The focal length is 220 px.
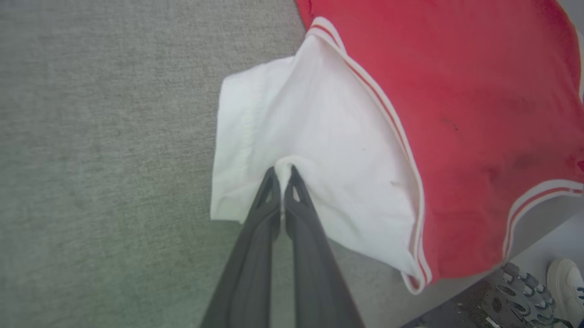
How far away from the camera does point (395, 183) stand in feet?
0.424

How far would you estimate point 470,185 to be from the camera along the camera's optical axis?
0.148 m

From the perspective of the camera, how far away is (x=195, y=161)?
4.21 inches

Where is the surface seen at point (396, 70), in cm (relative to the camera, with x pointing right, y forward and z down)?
(7.0, 14.4, -5.8)

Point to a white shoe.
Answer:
[566, 282]

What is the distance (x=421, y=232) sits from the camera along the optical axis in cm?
12.9

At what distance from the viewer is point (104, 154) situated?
0.096m

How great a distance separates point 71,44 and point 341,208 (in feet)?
0.507

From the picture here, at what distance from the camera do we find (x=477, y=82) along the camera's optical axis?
166mm

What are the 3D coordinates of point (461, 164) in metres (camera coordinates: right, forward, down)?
(0.114, 0.145, 0.004)

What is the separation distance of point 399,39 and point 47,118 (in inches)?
7.96

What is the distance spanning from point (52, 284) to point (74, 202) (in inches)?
1.40

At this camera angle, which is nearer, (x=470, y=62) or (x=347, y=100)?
(x=347, y=100)

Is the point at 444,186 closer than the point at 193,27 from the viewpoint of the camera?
No

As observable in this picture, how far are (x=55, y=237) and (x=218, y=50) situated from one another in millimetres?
113

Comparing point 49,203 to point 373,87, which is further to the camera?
point 373,87

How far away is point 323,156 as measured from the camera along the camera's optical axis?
0.121 m

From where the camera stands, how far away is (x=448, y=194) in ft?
0.465
